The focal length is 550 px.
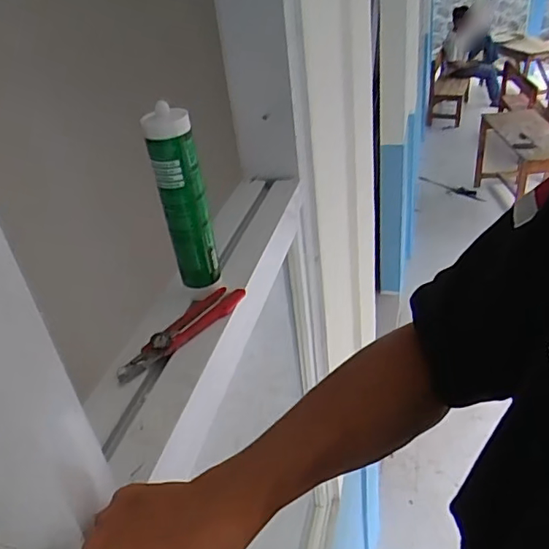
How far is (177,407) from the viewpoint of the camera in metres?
0.527

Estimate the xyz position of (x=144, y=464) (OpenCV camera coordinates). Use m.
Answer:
(-0.112, 0.163, 0.472)

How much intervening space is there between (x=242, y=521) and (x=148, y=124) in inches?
15.07

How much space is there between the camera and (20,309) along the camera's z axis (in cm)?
33.2

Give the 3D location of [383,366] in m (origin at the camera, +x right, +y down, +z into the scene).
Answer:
(0.090, 0.076, 0.453)

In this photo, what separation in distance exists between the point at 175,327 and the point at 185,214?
12.4 cm

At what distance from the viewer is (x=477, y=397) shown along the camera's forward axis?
43.9 centimetres

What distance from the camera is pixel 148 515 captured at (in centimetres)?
37.2

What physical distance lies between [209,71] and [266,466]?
0.765 meters

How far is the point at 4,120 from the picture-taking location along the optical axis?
24.89 inches

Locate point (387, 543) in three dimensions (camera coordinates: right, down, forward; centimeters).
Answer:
(45.9, 109.4, 224.2)

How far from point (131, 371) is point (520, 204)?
394 mm

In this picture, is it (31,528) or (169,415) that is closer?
(31,528)

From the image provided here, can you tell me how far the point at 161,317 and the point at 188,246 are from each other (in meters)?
0.124

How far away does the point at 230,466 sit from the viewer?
394 millimetres

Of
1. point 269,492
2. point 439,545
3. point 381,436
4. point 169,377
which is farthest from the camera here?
point 439,545

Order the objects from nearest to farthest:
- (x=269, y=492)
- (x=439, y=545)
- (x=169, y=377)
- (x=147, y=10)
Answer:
(x=269, y=492)
(x=169, y=377)
(x=147, y=10)
(x=439, y=545)

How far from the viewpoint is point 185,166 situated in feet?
1.862

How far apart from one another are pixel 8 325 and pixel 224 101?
0.805 meters

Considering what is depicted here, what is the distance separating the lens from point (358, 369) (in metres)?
0.455

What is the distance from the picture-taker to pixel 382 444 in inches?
17.12

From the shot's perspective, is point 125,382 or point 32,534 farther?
point 125,382

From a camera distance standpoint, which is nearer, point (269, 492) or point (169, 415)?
point (269, 492)
